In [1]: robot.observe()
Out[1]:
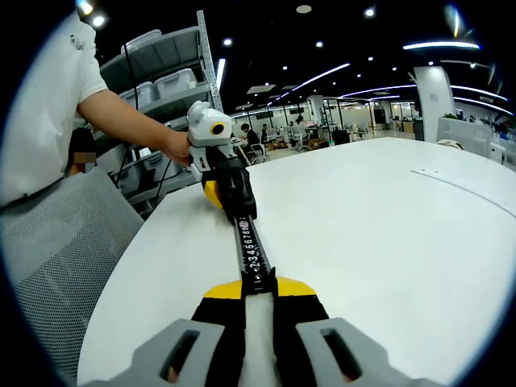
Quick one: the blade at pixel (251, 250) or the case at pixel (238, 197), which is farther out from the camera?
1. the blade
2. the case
2
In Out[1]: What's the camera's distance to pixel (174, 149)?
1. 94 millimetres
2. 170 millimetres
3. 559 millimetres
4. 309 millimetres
4
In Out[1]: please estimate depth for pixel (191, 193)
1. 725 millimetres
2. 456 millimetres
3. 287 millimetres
2
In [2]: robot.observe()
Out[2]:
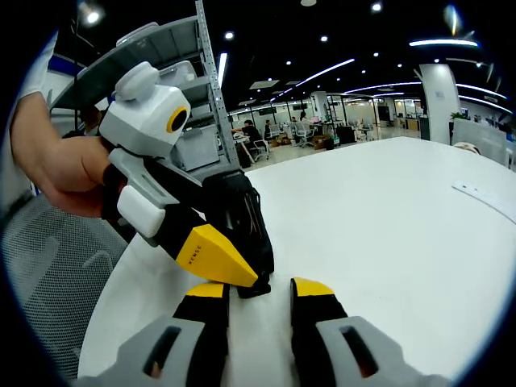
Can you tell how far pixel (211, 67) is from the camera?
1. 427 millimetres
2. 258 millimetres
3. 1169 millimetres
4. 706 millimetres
4
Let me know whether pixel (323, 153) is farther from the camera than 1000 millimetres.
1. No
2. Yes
1
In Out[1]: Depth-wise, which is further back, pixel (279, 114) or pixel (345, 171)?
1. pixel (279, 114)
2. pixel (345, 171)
1
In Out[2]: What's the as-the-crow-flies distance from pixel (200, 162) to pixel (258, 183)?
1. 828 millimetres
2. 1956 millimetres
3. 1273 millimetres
1
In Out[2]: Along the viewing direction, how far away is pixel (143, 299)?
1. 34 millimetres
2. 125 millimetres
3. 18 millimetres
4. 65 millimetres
2
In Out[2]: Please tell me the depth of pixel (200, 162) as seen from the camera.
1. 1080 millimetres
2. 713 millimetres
1
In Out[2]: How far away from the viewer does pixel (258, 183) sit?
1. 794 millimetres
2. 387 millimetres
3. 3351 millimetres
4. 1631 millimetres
2
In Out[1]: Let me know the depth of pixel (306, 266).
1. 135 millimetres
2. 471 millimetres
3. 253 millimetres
1
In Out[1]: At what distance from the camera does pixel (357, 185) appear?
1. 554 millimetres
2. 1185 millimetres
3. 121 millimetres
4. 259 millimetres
4
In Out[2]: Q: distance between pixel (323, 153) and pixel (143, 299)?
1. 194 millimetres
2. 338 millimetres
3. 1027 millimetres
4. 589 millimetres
4
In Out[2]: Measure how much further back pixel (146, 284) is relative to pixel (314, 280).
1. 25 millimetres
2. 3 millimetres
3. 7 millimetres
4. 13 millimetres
1
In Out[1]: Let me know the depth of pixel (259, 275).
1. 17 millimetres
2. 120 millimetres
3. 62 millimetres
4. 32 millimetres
2
